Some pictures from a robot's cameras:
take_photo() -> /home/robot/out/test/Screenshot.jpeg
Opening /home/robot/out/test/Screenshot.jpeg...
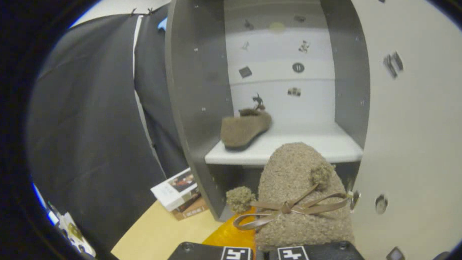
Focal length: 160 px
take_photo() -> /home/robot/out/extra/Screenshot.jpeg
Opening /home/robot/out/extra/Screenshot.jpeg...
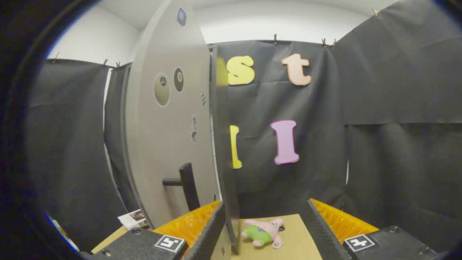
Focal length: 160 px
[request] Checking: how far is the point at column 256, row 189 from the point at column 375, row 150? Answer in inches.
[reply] Approx. 31.6 in
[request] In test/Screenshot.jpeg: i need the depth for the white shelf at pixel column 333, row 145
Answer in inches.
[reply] Approx. 11.8 in
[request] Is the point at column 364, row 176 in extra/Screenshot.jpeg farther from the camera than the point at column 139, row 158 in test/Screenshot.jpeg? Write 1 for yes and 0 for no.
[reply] 0
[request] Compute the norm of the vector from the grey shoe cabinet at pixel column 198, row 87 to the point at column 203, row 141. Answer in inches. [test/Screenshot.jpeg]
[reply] Approx. 5.4 in
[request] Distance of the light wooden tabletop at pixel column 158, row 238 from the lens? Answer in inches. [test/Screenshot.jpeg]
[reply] Approx. 17.0 in
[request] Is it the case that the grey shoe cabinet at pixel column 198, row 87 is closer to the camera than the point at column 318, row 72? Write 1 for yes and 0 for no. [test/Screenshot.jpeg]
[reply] 1
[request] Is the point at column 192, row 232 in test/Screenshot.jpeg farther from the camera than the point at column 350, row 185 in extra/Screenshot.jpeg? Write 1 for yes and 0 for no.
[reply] 0
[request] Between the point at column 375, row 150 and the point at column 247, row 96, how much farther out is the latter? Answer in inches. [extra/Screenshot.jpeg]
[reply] Approx. 16.8 in
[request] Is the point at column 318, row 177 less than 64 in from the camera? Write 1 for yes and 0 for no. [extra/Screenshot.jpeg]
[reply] 1
